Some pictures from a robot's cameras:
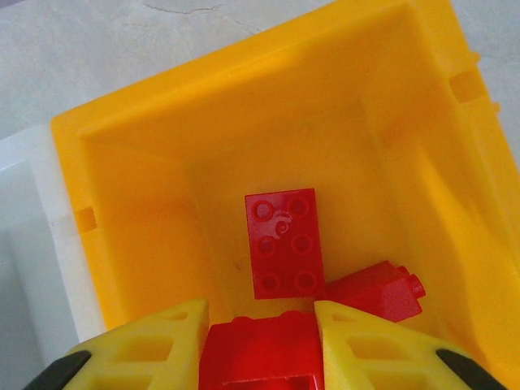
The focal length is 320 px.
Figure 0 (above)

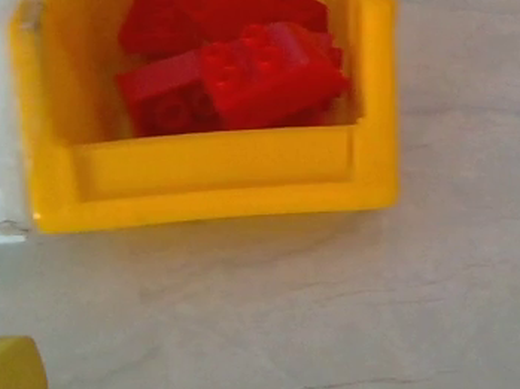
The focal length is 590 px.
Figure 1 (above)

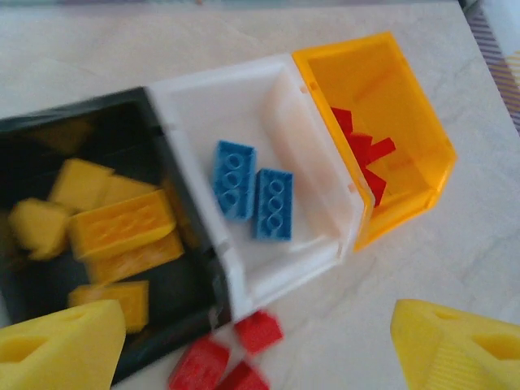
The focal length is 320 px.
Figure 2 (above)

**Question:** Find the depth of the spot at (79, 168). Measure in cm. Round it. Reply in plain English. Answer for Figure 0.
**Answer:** 10cm or so.

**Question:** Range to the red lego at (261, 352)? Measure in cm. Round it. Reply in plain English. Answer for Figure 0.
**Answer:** 8cm.

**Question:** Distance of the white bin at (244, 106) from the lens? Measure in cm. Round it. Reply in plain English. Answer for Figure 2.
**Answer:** Around 30cm.

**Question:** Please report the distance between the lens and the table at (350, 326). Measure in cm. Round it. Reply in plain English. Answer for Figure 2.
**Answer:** 31cm.

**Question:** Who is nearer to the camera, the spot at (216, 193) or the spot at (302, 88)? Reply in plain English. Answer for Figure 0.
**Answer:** That would be the spot at (302, 88).

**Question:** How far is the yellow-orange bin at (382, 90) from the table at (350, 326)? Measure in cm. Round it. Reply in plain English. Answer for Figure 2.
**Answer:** roughly 24cm

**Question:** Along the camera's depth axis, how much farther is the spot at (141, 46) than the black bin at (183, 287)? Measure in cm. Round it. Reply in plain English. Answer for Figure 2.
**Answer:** My estimate is 4cm.

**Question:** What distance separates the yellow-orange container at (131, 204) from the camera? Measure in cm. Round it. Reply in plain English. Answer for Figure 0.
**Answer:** That's 11cm.

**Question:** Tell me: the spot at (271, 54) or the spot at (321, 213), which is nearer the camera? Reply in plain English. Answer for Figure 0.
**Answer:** That's the spot at (271, 54).

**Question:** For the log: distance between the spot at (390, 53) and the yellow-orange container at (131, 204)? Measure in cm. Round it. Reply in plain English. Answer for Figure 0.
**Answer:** They're about 10cm apart.

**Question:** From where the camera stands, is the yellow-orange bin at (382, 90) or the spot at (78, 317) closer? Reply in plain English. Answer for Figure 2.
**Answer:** Looks like the spot at (78, 317).

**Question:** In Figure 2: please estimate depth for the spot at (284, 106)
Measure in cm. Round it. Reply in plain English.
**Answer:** Its depth is about 28cm.

